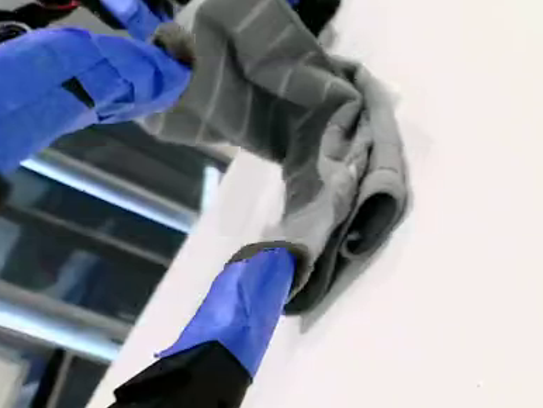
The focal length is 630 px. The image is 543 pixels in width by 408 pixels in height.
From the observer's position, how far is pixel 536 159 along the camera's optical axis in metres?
0.21

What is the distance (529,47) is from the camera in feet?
0.77

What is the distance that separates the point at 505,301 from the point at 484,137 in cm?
7.2

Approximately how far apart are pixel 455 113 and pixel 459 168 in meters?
0.03

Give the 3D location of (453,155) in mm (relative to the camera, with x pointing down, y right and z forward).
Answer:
(-20, 74, 254)

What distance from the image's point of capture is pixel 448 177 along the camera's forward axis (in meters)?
0.25

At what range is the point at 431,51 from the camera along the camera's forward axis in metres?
0.31

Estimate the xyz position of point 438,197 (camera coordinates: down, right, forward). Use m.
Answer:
(-0.003, 0.067, 0.252)

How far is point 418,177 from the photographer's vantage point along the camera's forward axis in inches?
10.70

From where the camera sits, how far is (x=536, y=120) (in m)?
0.21

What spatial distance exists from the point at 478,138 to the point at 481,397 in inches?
3.98

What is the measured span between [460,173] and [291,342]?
0.13 meters

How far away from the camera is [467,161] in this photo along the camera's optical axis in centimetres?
24.3

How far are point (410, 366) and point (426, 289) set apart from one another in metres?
0.03

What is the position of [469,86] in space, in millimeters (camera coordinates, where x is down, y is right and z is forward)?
(-50, 84, 264)

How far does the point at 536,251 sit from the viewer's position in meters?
0.19

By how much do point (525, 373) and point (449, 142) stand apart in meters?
0.11

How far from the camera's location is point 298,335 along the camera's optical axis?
0.32 m
